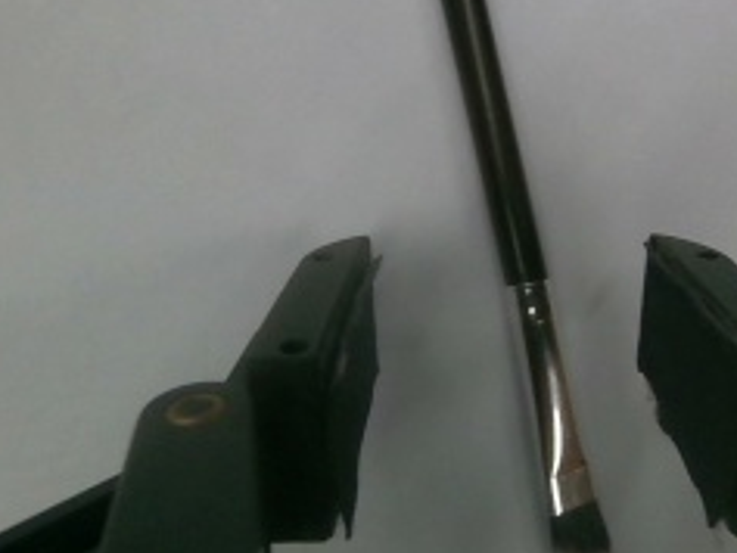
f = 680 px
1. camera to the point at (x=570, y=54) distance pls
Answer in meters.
0.116
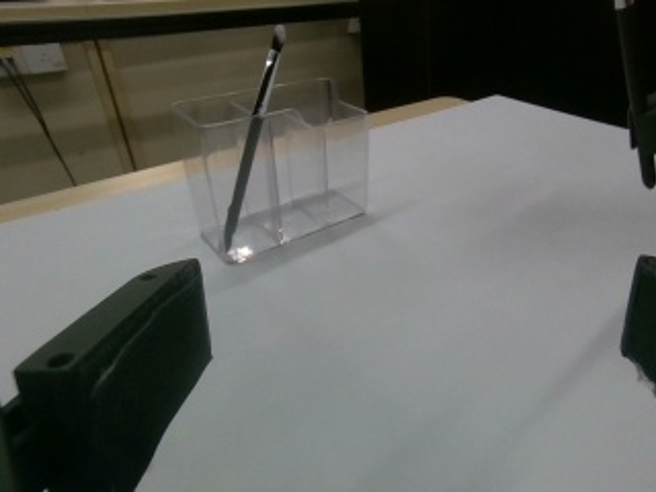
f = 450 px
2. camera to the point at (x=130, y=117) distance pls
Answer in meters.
1.419
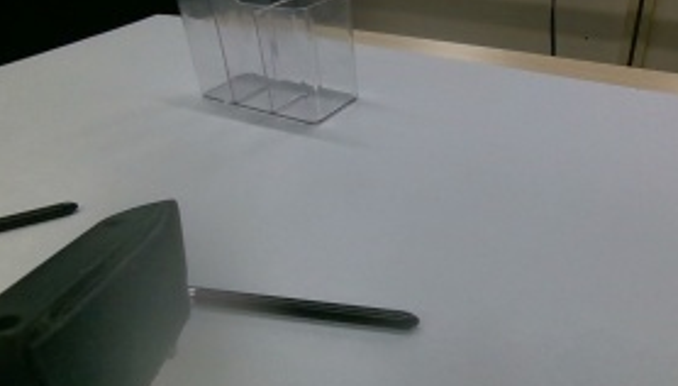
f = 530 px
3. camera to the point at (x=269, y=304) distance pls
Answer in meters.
0.242
